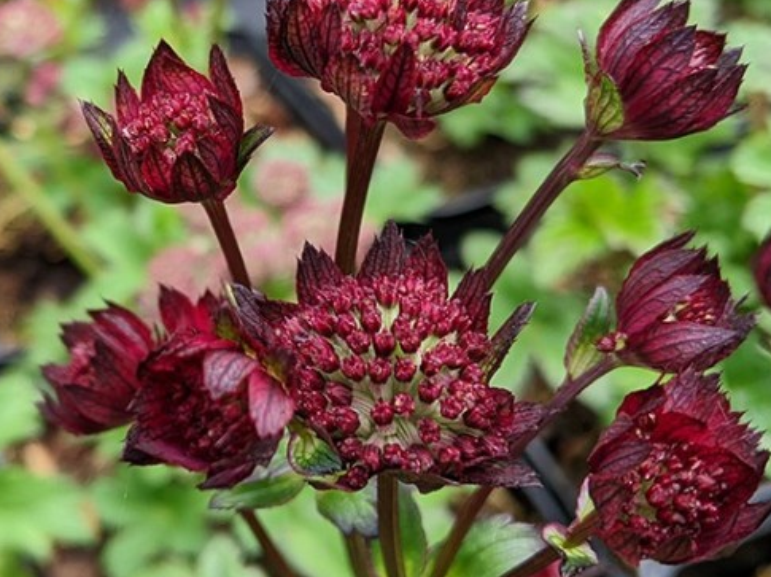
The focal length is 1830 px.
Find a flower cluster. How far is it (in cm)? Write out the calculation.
Pixel: (395, 27)
Endpoints: (267, 11), (522, 40)
Apparent size = √((522 − 267)² + (40 − 11)²) = 257 px
True size ≈ 2.7 cm
Depth = focal length × true size / apparent size = 1830 × 2.7 / 257 = 19.2 cm
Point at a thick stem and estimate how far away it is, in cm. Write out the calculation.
Pixel: (356, 185)
Endpoints: (345, 272), (364, 121)
Apparent size = √((364 − 345)² + (272 − 121)²) = 152 px
True size ≈ 1.6 cm
Depth = focal length × true size / apparent size = 1830 × 1.6 / 152 = 19.3 cm
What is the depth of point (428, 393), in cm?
18.5
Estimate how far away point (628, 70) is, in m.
0.20
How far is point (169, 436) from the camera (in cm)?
18.8
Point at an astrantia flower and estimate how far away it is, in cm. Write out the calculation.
Pixel: (398, 367)
Endpoints: (299, 278), (528, 479)
Apparent size = √((528 − 299)² + (479 − 278)²) = 305 px
True size ≈ 3.1 cm
Depth = focal length × true size / apparent size = 1830 × 3.1 / 305 = 18.6 cm
